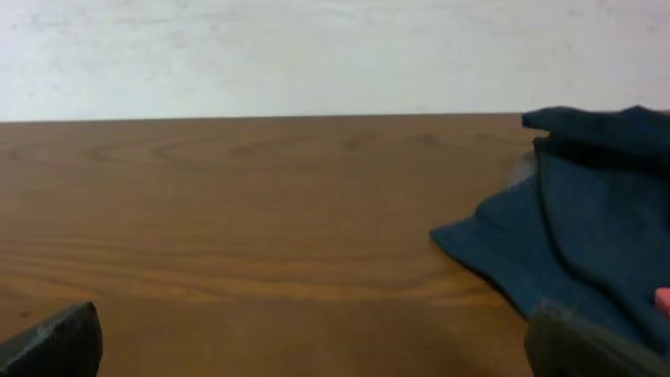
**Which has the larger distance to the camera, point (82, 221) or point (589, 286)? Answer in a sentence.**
I think point (82, 221).

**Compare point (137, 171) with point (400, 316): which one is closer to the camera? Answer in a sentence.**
Point (400, 316) sits closer.

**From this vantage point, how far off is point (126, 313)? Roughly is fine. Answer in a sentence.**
It's about 31 cm away.

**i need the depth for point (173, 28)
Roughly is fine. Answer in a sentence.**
That's 55 cm.

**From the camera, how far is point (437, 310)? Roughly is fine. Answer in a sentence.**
Its depth is about 32 cm.

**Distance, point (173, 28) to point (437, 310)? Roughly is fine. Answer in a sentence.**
They're about 47 cm apart.

